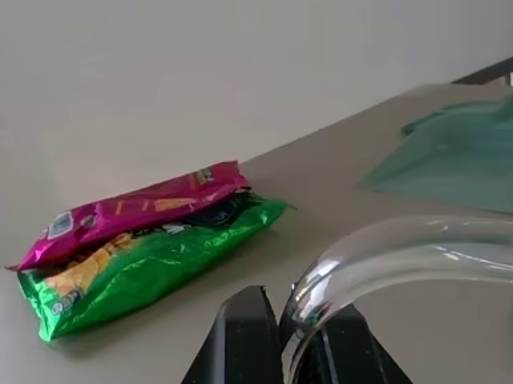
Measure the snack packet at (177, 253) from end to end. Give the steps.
True size ≈ 19.5 cm
Edges: (33, 307), (279, 216)
Size in pixels = √((279 - 33)² + (307 - 216)²) = 262 px
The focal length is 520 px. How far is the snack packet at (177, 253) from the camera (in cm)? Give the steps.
Depth = focal length · true size / size in pixels = 520 · 19.5 / 262 = 38.7 cm
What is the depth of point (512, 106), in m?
0.461
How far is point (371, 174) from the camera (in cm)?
46.9
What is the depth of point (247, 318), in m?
0.075
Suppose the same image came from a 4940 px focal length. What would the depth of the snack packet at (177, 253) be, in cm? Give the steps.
Depth = focal length · true size / size in pixels = 4940 · 19.5 / 262 = 367.7 cm
